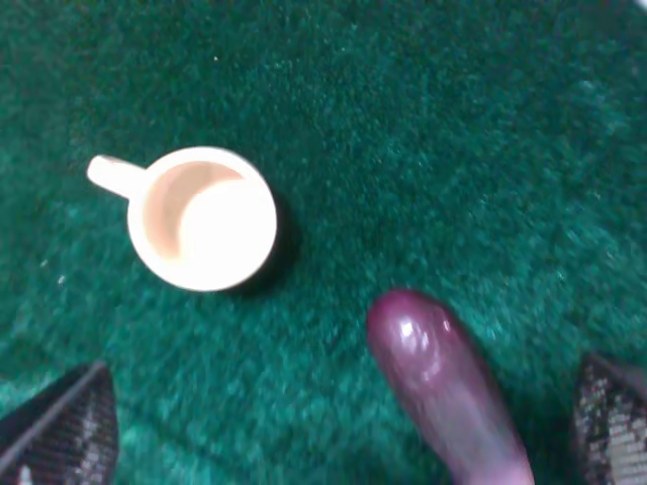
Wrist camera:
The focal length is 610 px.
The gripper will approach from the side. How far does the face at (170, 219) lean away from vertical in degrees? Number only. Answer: 30
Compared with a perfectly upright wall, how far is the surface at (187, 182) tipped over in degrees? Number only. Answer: 32
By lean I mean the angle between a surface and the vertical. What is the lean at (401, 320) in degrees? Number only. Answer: 64
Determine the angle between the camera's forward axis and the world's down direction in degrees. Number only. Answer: 13
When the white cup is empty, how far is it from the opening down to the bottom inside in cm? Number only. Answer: 3
